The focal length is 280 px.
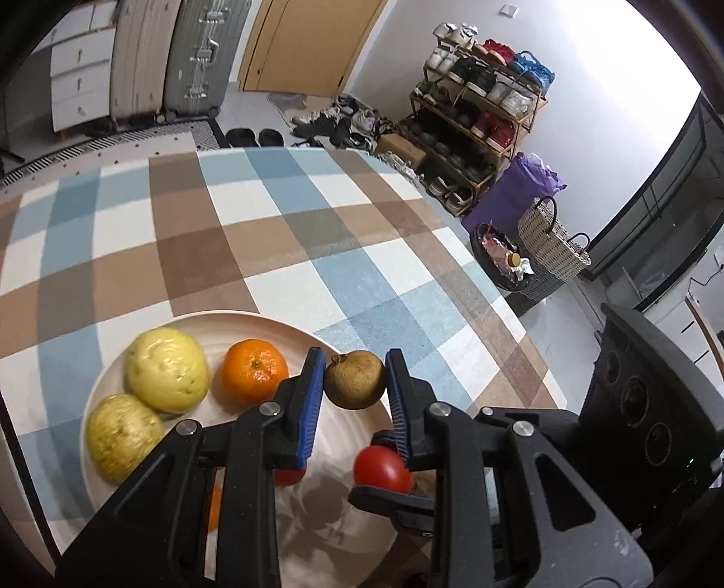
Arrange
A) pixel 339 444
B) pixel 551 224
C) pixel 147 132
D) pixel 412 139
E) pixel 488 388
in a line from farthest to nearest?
pixel 412 139
pixel 147 132
pixel 551 224
pixel 488 388
pixel 339 444

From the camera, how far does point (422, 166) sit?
64.75 inches

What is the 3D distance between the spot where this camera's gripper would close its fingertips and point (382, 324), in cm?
13.9

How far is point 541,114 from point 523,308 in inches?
48.00

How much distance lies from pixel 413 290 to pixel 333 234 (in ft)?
0.369

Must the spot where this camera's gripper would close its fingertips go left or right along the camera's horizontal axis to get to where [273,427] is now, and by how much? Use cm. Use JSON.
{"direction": "left", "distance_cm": 2.3}

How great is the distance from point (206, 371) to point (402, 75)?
2453 mm

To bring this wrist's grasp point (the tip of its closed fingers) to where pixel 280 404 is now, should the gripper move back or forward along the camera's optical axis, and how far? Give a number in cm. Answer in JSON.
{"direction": "back", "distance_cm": 5.2}

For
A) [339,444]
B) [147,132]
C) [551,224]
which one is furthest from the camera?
[147,132]

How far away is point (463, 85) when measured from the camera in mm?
1201

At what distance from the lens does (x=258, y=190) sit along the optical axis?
1.016 ft

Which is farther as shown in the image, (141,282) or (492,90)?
(492,90)

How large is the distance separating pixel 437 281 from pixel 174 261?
29.9 centimetres

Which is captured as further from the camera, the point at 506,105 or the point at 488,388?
the point at 506,105

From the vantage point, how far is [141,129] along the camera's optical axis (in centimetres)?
101.6

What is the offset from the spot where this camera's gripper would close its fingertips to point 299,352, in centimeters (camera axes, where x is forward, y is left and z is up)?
(6.3, 4.0, -1.5)

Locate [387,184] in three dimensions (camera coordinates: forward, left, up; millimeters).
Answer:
(445, -53, 166)

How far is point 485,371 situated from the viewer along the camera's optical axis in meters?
0.286

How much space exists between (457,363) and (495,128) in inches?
59.39

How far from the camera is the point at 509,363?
1.020 ft

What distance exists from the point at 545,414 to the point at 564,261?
1.149 m

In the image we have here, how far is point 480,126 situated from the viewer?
1.283m

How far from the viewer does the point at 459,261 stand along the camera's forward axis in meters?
0.396

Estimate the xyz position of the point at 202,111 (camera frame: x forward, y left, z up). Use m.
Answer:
(1.212, 0.896, 1.009)

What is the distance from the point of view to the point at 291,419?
0.072 meters

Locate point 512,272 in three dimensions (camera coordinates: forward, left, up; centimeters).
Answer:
(84.1, -53.3, 3.6)

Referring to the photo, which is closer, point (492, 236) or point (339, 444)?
point (339, 444)
